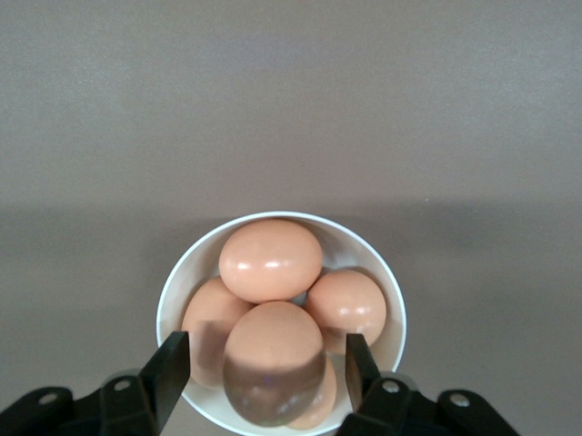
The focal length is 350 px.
Q: Depth estimate for point column 367, row 204, please. Give it in centimetres.
A: 20.4 cm.
Q: Locate the round white bowl with one point.
A: column 173, row 292
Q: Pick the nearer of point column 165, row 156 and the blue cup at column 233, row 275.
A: I can't find the blue cup in this picture.
